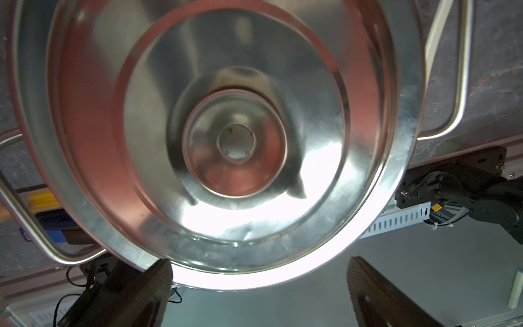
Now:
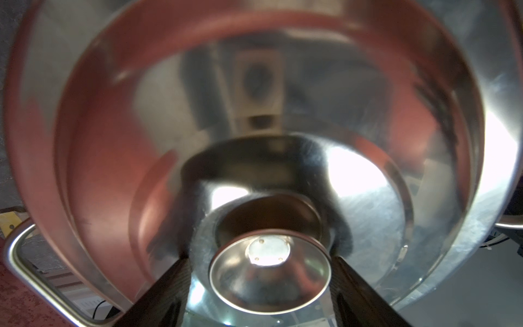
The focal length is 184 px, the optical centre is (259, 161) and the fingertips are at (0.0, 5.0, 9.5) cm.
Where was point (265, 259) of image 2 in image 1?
[235, 152]
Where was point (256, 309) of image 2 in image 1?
[236, 195]
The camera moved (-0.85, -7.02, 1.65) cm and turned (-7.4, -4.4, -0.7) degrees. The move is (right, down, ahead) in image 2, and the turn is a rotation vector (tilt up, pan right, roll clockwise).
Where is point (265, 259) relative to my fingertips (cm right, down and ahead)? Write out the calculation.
Match in image 1: (235, 152)
Lens distortion: small
Without the rotation = (235, 152) rotated by (7.4, 4.4, 0.7) degrees = (249, 128)
Shift in y = 128 - 259 = -131 px
Pixels from centre = 128 - 161 = -33 px
Depth = (focal length × move down - pixels from centre × move ahead) / shift = (184 × (-7.02) - (-33) × 1.65) / (-131) = (-1291.68 - (-54.45)) / (-131) = -1237.23 / (-131) = 9.4 cm
Right of the camera ≈ 0.3 cm
Down from the camera ≈ 4.7 cm
From the fingertips = (right, down, depth) - fingertips = (0.3, 4.7, 9.4) - (0.0, 5.0, 9.5) = (0.3, -0.3, -0.1) cm
Between the fingers? yes
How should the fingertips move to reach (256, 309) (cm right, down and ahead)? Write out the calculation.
Match in image 1: (236, 195)
Lens distortion: small
Without the rotation = (236, 195) rotated by (7.4, 4.4, 0.7) degrees = (250, 171)
Shift in y = 171 - 309 = -138 px
Pixels from centre = 171 - 161 = 10 px
Depth = (focal length × move down - pixels from centre × move ahead) / shift = (184 × (-7.02) - 10 × 1.65) / (-138) = (-1291.68 - 16.5) / (-138) = -1308.18 / (-138) = 9.5 cm
Right of the camera ≈ -0.2 cm
Down from the camera ≈ 7.2 cm
From the fingertips = (right, down, depth) - fingertips = (-0.2, 7.2, 9.5) - (0.0, 5.0, 9.5) = (-0.2, 2.2, 0.0) cm
Between the fingers? no
